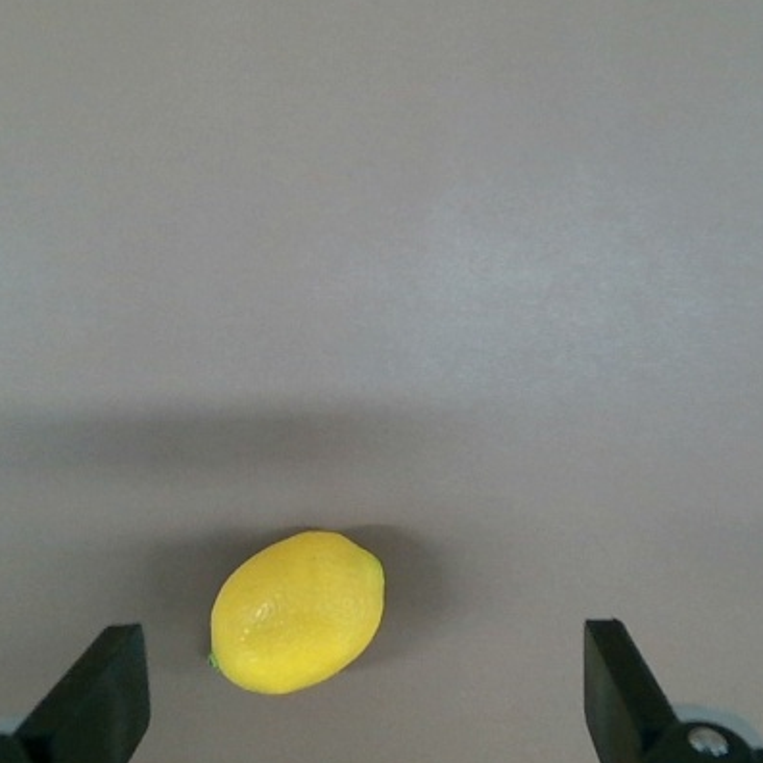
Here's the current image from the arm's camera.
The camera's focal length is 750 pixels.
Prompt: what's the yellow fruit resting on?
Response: It's resting on a plain grey surface.

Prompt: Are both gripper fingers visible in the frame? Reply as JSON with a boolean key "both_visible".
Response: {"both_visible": true}

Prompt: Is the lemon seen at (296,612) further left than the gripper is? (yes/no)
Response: Yes

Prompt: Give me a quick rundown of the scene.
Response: A single yellow lemon sits on a plain grey surface, in the lower part of the view. Dark gripper fingers show at the bottom left and bottom right corners. The rest of the surface is empty apart from soft shadows and a faint patch of glare.

